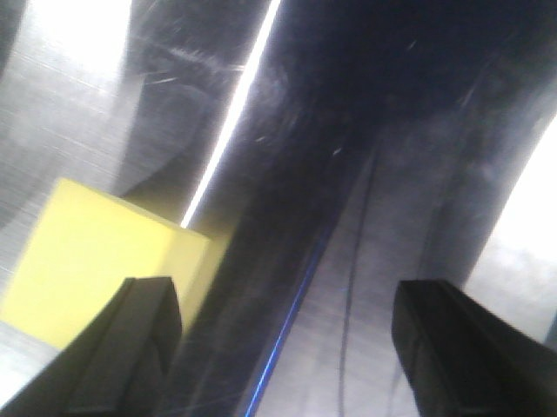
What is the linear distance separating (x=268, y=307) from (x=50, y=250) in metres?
0.102

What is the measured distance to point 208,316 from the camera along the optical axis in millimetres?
218

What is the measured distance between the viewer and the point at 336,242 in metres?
0.219

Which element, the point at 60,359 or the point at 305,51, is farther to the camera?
the point at 305,51

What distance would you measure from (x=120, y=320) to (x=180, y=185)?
0.457ft

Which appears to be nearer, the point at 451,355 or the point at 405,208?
the point at 451,355

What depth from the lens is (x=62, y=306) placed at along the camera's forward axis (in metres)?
0.167

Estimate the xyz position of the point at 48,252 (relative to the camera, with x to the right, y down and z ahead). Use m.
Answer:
(-0.090, 0.023, 0.170)

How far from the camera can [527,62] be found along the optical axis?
231 mm

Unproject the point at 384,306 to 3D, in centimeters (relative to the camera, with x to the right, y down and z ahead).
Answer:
(5.3, 5.6, 21.5)

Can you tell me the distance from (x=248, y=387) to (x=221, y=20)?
19.5 centimetres

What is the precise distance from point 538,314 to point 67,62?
10.87 inches

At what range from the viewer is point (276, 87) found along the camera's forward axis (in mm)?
233

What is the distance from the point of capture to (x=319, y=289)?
216mm

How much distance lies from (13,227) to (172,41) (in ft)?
0.428

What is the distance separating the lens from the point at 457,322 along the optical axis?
0.091 metres

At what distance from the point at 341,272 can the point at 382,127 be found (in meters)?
0.079

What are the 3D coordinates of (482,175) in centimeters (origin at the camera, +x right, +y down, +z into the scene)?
(10.5, -1.0, 22.2)

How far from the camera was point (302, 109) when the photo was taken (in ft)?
0.757

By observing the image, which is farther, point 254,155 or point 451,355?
point 254,155

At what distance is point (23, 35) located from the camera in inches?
9.59
